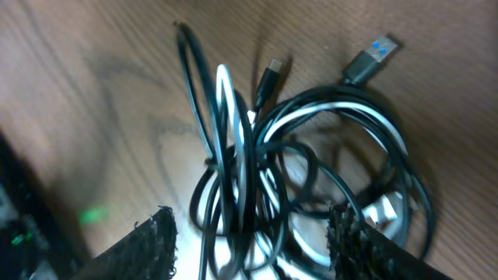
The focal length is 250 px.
**Question:** Would you need to slide right to line up with the USB plug seen at column 373, row 57?
A. Yes B. No
**Answer:** A

**Question:** Give the vertical distance between the gripper's pointing direction and the USB plug seen at column 373, row 57 in the hand-mounted camera view.
A. 5 cm up B. 5 cm down
**Answer:** A

**Question:** How far is it, along the gripper's heading, from the fingertips to the USB plug seen at column 373, row 57?
A. 8 cm B. 5 cm C. 2 cm D. 3 cm
**Answer:** A

